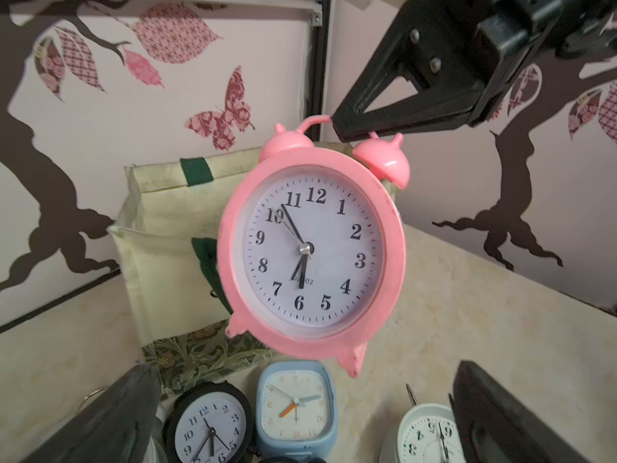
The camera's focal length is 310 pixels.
- Which one is more in the foreground, the spot at pixel column 384, row 449 or the spot at pixel column 288, row 279?
- the spot at pixel column 288, row 279
- What distance separates the spot at pixel column 243, row 364 from the pink clock seen at column 311, row 250?
- about 31.8 centimetres
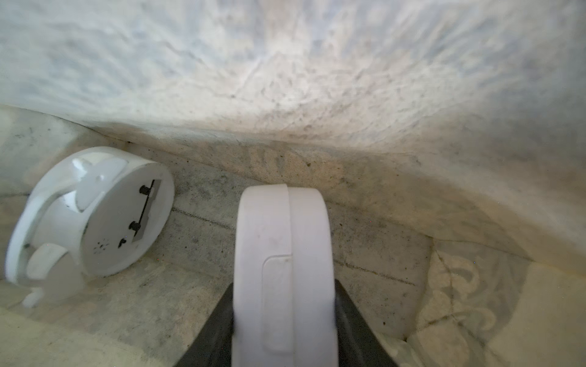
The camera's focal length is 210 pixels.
- Which one is more in the foreground, the spot at pixel column 312, row 324 or the white alarm clock seen at column 131, row 211?
- the spot at pixel column 312, row 324
- What distance separates the spot at pixel column 176, row 350 from the white alarm clock seen at column 131, row 211?
- about 9.9 centimetres
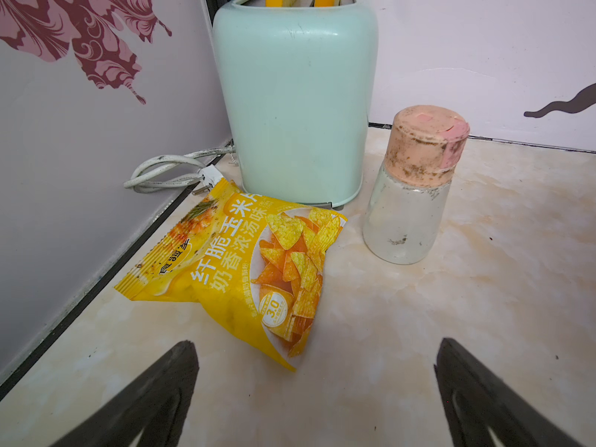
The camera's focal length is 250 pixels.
- Which one is more in the foreground, the spot at pixel column 552, row 15 or the mint toaster seen at column 291, row 108?
- the mint toaster seen at column 291, row 108
- What distance separates the spot at pixel column 552, row 15 from the yellow chip packet seen at column 246, row 268?
- about 44.4 centimetres
